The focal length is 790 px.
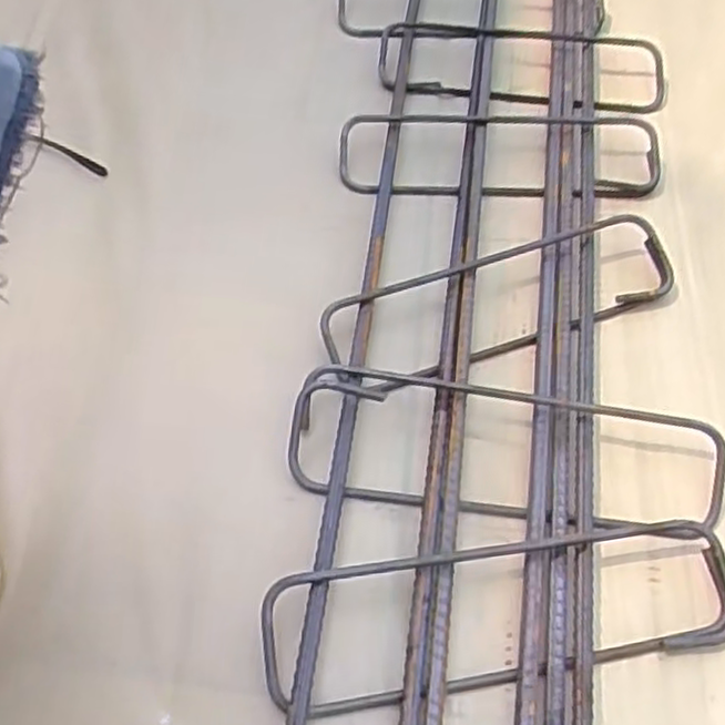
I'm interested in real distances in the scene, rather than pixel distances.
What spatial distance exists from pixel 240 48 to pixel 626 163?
42.7cm

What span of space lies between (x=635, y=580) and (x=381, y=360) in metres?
0.250

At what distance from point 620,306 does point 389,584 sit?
32.8cm

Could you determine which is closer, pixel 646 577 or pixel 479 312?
pixel 646 577

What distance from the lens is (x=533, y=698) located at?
18.53 inches

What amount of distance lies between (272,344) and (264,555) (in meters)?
0.173

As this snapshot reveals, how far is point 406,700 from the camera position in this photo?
1.528ft

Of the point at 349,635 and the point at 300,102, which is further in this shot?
the point at 300,102

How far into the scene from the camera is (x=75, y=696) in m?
0.471

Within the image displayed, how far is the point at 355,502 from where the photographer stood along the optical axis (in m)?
0.563

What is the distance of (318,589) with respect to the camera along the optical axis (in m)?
0.497

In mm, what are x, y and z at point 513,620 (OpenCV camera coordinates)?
(99, 168, 516)

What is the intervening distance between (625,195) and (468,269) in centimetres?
22.4

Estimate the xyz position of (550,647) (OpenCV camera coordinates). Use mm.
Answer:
(116, 177, 490)

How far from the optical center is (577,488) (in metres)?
0.559

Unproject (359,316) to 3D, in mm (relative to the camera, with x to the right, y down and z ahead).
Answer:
(-2, -38, 654)

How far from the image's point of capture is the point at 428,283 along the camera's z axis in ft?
2.188

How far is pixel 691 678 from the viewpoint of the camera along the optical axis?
1.643 feet

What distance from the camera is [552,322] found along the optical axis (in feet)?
2.157

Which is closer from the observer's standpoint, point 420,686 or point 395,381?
point 420,686

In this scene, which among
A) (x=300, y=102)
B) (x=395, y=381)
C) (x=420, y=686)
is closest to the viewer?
(x=420, y=686)

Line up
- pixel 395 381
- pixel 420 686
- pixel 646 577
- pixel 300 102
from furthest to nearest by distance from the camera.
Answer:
pixel 300 102 → pixel 395 381 → pixel 646 577 → pixel 420 686

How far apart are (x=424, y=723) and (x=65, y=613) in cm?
23.6
